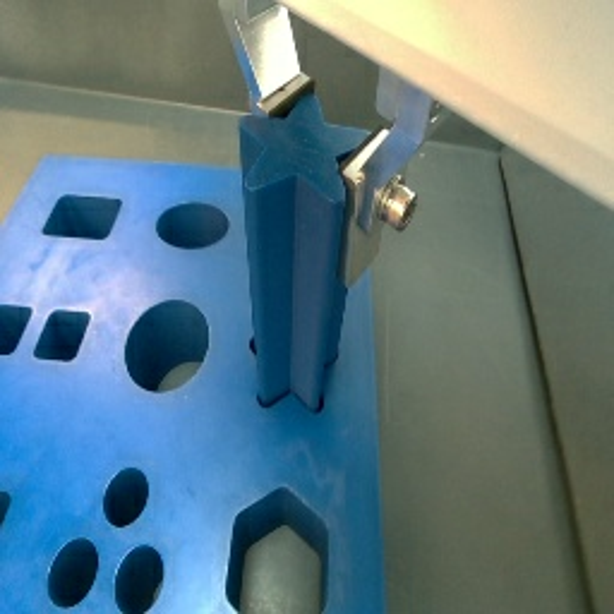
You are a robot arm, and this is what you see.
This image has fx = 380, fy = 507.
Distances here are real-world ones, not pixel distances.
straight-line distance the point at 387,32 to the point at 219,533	14.6 cm.
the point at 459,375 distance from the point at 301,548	13.4 cm.
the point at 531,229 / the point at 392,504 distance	20.3 cm.
